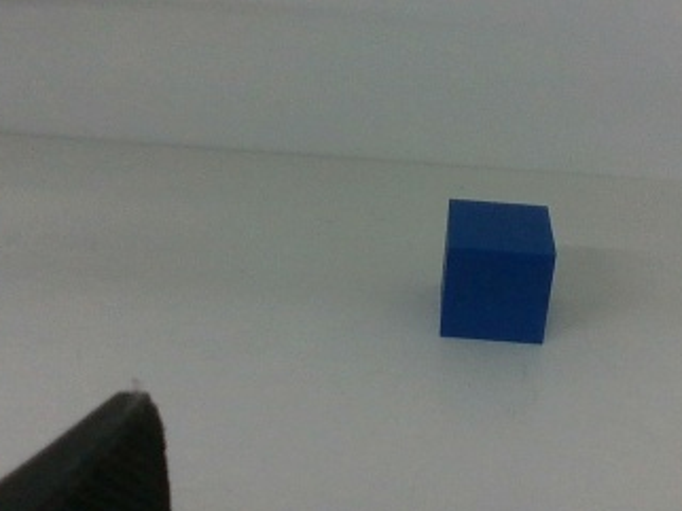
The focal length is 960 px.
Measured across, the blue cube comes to 5 cm.
